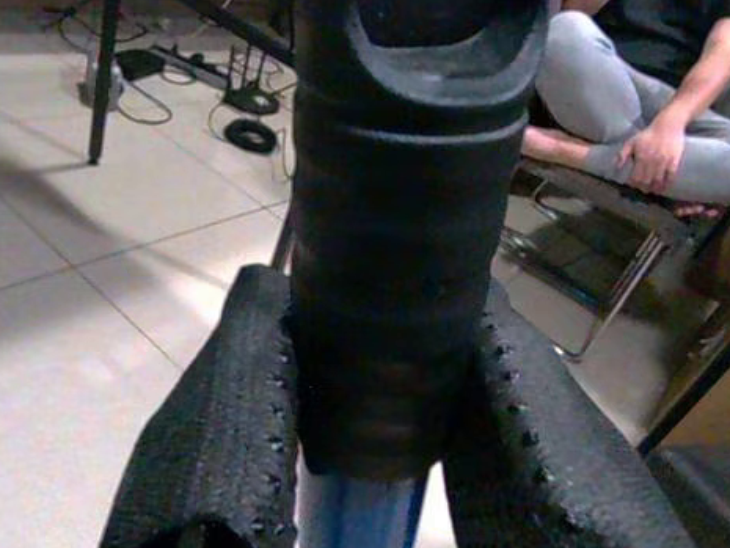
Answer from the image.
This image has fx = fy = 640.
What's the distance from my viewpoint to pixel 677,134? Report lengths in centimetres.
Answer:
Depth: 121.0 centimetres.
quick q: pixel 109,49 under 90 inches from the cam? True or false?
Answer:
True
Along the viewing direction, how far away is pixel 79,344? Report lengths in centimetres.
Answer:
Approximately 95.8 centimetres.
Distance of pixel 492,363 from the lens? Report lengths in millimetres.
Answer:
Pixel 492,363 sits about 78 millimetres away.
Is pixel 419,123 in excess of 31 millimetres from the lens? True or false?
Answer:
True
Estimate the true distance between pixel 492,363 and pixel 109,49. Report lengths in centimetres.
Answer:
About 134.7 centimetres.
